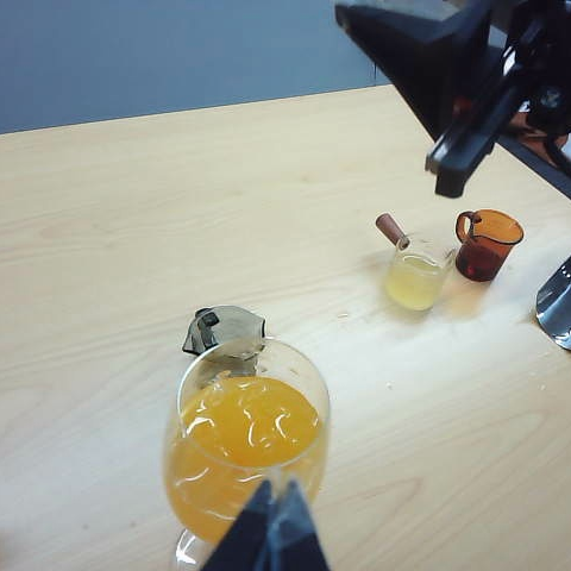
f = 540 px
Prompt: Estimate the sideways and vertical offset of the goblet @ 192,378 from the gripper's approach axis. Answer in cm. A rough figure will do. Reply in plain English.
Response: The in-plane displacement from the gripper axis to the goblet @ 192,378 amounts to 6 centimetres left and 9 centimetres down.

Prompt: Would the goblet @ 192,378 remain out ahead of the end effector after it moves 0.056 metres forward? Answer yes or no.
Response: yes

